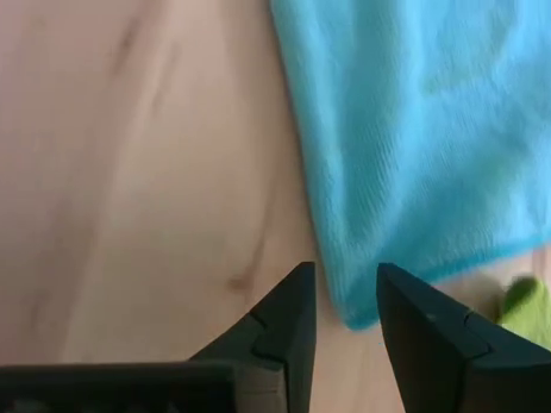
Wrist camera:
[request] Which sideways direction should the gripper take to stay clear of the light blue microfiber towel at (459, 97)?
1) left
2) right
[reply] 1
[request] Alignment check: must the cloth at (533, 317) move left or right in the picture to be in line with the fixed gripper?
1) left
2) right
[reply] 1
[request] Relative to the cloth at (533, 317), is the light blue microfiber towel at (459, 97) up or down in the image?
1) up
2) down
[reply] 1
